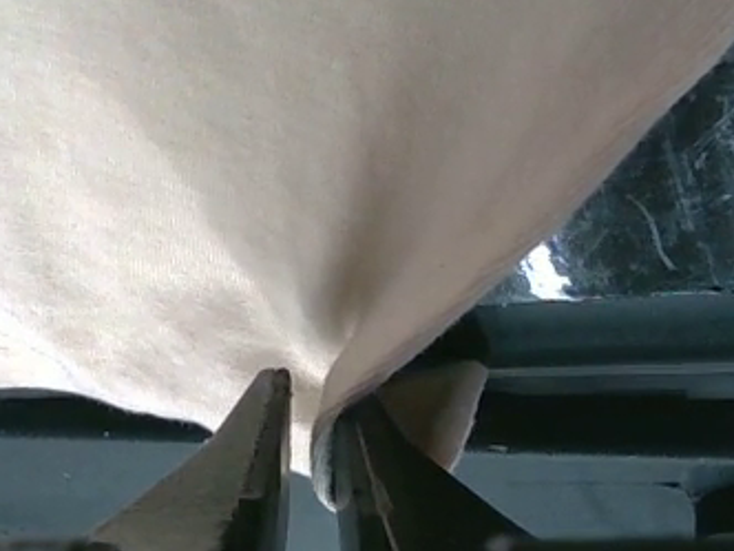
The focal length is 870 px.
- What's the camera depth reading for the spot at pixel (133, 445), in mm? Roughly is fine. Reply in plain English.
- Looking through the camera, the spot at pixel (133, 445) is about 222 millimeters away.
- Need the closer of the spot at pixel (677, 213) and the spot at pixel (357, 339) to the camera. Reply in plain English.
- Of the spot at pixel (677, 213) and the spot at pixel (357, 339), the one in front from the camera's view is the spot at pixel (677, 213).
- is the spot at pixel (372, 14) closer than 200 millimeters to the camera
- yes
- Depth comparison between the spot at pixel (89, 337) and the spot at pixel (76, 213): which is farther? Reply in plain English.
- Comparing the spot at pixel (89, 337) with the spot at pixel (76, 213), the object at greater depth is the spot at pixel (89, 337).
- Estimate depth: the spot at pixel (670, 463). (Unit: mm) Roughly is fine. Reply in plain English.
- The photo places the spot at pixel (670, 463) at a depth of 164 millimeters.
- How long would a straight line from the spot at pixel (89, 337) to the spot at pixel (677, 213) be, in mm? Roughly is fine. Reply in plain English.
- A straight line from the spot at pixel (89, 337) to the spot at pixel (677, 213) would be 117 millimeters long.
